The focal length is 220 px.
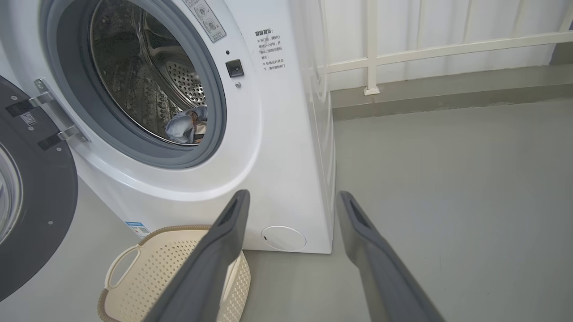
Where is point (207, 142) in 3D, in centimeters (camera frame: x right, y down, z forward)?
(-14.3, -3.2, 39.8)

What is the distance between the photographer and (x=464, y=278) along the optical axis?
421mm

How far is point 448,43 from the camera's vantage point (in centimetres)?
97.1

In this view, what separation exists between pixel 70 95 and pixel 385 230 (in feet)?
2.392

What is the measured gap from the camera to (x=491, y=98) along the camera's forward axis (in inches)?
35.64

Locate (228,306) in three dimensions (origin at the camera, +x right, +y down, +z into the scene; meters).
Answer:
(-0.107, 0.268, 0.398)

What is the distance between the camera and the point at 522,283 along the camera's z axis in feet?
1.265

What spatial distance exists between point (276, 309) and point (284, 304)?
0.064ft

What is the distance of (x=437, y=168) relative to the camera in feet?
2.269

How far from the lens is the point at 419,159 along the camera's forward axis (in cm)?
74.3

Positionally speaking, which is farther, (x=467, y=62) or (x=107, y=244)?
(x=467, y=62)

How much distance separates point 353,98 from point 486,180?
658 mm

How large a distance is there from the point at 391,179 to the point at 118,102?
767 mm

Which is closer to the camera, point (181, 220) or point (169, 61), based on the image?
point (181, 220)

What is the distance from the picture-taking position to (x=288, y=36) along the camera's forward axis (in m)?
0.258

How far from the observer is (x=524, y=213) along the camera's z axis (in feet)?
1.624

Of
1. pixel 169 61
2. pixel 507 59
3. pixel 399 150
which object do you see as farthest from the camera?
pixel 507 59
